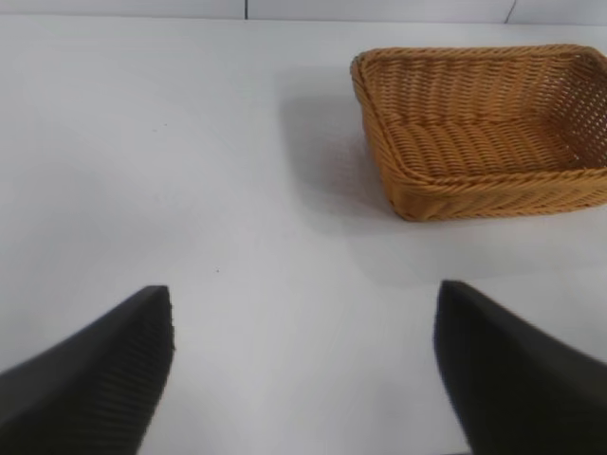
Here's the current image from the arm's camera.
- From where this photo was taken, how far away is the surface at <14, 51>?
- 57.1 centimeters
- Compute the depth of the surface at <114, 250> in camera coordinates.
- 41.9 centimeters
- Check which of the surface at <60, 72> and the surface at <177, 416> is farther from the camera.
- the surface at <60, 72>
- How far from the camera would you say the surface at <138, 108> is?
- 53.3 centimeters
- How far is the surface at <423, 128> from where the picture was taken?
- 54.1 centimeters
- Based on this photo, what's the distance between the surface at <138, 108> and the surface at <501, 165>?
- 39.1 centimeters
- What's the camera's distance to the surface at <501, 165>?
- 51.5 centimeters
